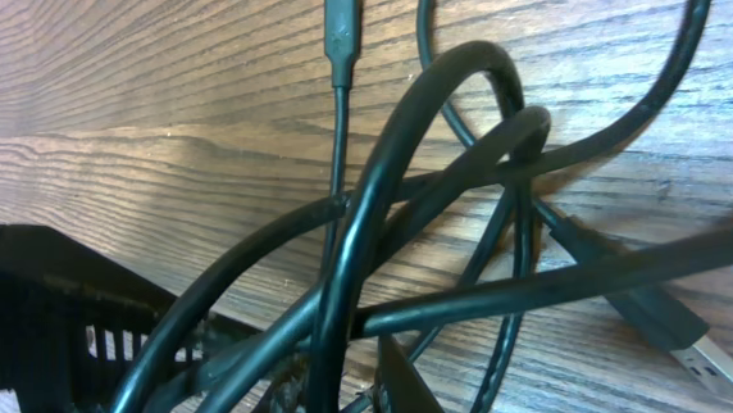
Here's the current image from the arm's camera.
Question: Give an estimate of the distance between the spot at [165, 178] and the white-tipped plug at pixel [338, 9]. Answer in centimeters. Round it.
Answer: 13 centimeters

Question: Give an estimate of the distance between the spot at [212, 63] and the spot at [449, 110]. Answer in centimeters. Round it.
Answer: 12 centimeters

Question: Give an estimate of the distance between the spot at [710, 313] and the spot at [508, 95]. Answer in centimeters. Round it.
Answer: 7 centimeters

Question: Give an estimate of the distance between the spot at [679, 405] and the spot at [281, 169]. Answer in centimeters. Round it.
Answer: 14 centimeters

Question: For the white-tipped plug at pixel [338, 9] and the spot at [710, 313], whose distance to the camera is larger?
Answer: the white-tipped plug at pixel [338, 9]

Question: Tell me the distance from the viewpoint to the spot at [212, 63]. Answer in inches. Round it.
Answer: 8 inches

